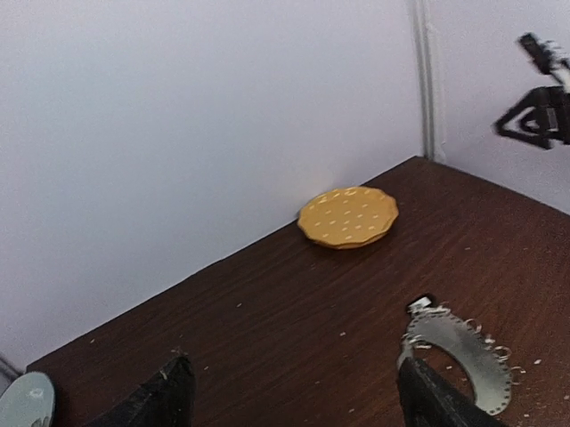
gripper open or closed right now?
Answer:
Looks open, with the dark fingers apart.
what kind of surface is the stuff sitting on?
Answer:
A dark brown, wood-look surface.
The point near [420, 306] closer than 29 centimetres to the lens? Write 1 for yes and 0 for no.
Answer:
0
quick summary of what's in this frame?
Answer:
A dark wood-look surface against a pale wall, with a round yellowish disc near the wall, a curved grey piece with small bits along its edge, a pale rounded object at the lower left, and dark parts at the frame edges.
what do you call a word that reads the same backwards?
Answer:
A palindrome
